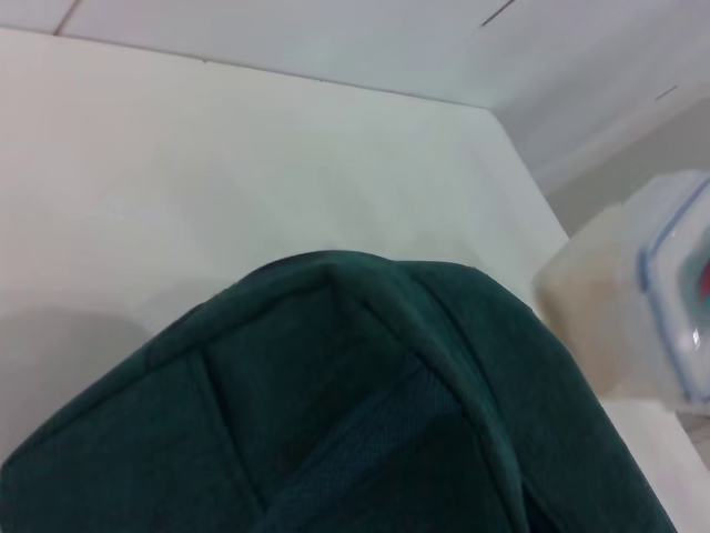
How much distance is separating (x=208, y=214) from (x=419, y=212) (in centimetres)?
24.9

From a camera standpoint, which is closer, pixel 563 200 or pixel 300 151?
pixel 300 151

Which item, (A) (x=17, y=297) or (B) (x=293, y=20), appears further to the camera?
(B) (x=293, y=20)

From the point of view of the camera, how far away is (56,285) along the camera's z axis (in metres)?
0.314

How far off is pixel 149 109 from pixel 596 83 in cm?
76.2

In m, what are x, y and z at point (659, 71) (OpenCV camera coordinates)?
(0.491, -0.312, 1.077)

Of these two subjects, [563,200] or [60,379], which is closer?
[60,379]

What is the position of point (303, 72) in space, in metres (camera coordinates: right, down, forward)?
(-0.037, -0.162, 0.557)

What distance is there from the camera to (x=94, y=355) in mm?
310

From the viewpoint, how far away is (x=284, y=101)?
0.528 m

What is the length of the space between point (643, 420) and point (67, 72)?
672 millimetres

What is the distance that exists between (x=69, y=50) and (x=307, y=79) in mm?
219

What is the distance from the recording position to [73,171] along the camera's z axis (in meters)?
0.352

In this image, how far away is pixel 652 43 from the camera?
0.927m

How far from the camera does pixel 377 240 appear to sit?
0.534 metres

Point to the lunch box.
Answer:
(643, 301)

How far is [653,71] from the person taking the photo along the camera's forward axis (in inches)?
41.83

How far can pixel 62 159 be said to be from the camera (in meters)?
0.351
